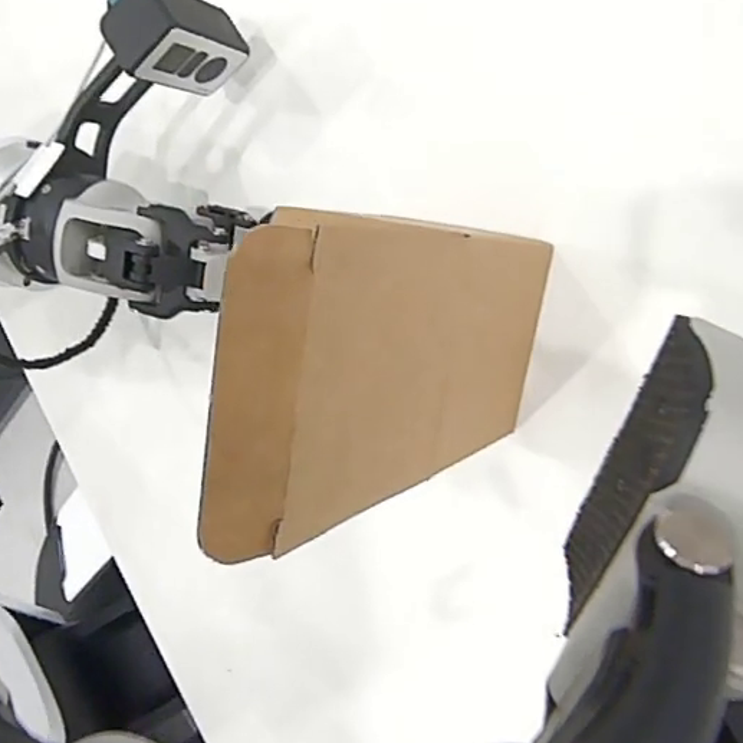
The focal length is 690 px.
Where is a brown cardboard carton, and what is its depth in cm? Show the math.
Location: (374, 347)
Edge pixels: (360, 511), (393, 219)
Span in the image = sqrt((393 - 360)^2 + (511 - 219)^2) = 294 px
True span ≈ 7.9 cm
Depth = focal length * true span / span in the image = 690 * 7.9 / 294 = 18.5 cm
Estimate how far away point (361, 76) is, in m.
0.323
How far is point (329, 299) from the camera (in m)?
0.159
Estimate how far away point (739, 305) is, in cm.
24.0
